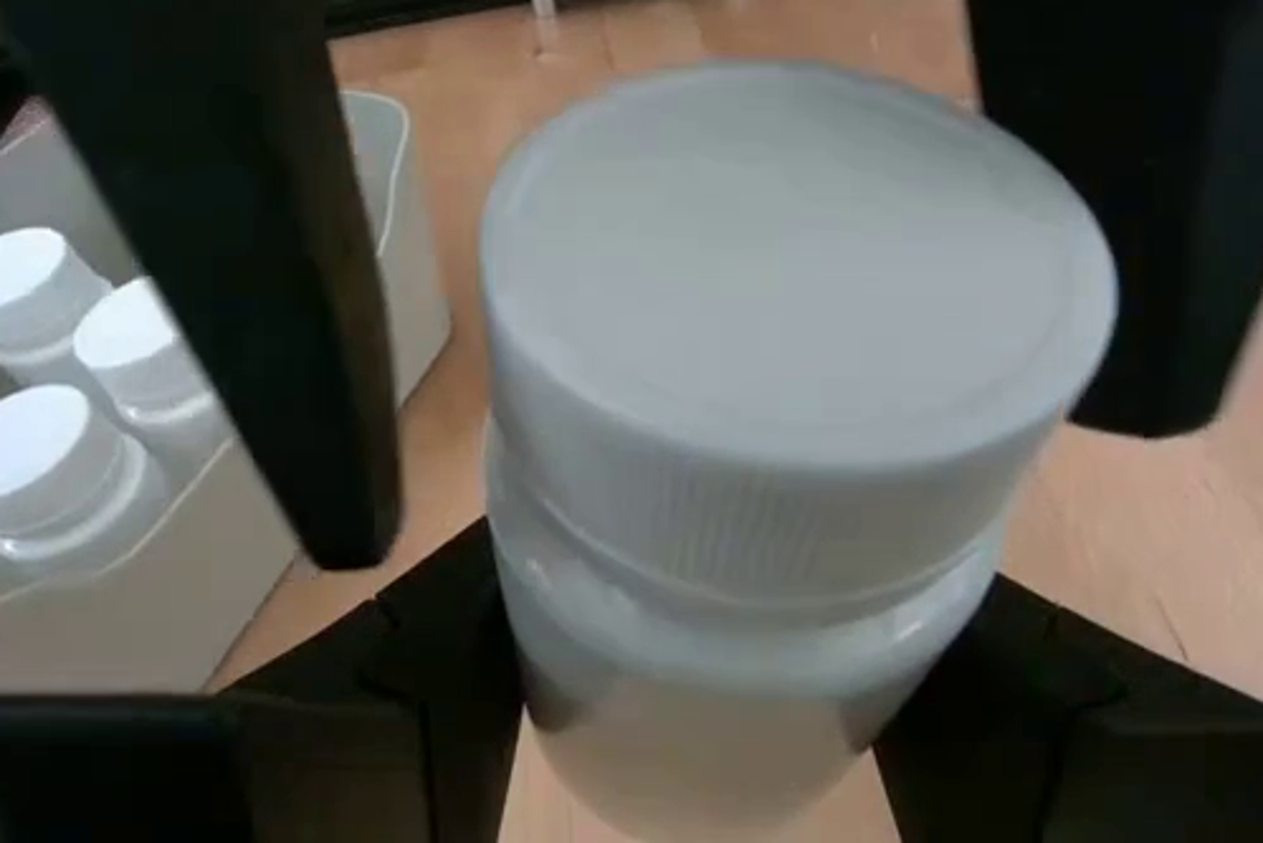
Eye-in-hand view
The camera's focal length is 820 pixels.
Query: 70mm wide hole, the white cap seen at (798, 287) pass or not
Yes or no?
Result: Yes
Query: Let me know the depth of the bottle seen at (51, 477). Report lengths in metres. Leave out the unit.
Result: 0.185
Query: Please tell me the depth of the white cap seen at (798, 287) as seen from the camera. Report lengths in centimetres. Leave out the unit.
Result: 5.2
